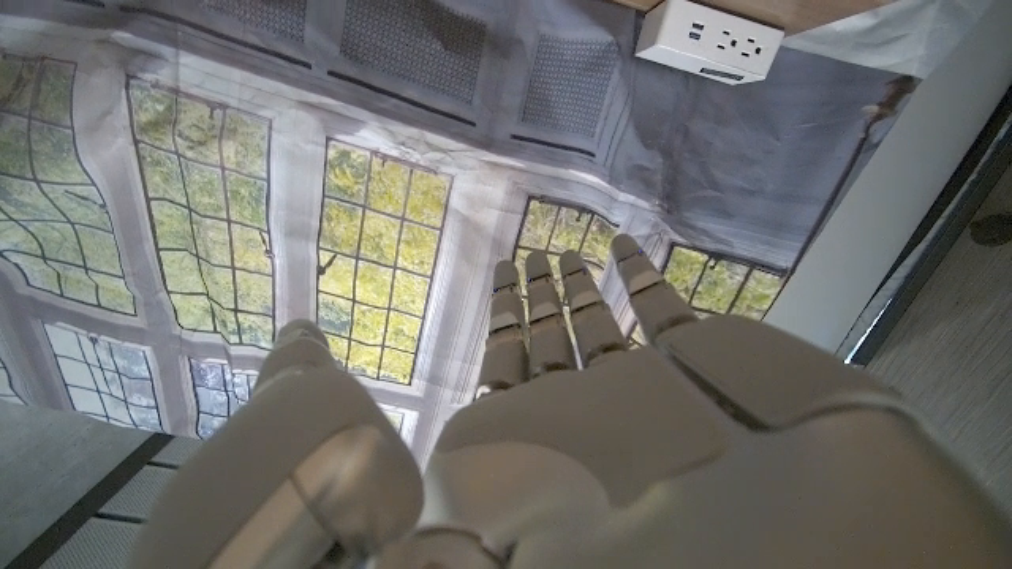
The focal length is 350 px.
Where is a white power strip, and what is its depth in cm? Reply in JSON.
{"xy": [701, 40], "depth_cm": 39.8}
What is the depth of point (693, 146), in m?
0.494
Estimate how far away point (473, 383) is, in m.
0.621
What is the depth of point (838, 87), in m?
0.440
